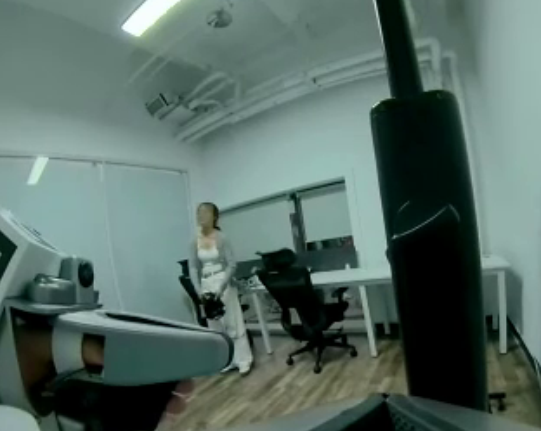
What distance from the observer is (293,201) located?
11.111ft

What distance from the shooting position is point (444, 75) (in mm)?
2296

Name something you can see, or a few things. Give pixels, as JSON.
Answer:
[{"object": "black frame post", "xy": [430, 255]}]

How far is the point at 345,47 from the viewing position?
305.3 cm

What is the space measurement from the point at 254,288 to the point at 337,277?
0.92m

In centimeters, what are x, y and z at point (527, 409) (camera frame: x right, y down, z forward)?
(125.0, 102.2, 66.6)

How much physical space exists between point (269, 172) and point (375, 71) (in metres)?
1.73

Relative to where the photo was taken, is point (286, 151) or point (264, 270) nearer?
point (264, 270)

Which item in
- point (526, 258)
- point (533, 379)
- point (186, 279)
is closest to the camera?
point (533, 379)

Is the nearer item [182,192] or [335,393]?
[335,393]

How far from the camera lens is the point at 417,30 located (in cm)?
221.7

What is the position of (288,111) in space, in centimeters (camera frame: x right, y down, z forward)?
(17.3, -131.5, 339.1)

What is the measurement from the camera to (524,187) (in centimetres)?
112.9

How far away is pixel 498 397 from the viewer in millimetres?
832

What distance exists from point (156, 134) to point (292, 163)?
1.98 m

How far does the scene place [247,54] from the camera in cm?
337.3

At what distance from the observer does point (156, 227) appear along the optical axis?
3.57 metres

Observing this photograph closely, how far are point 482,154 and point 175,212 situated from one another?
3.79 m
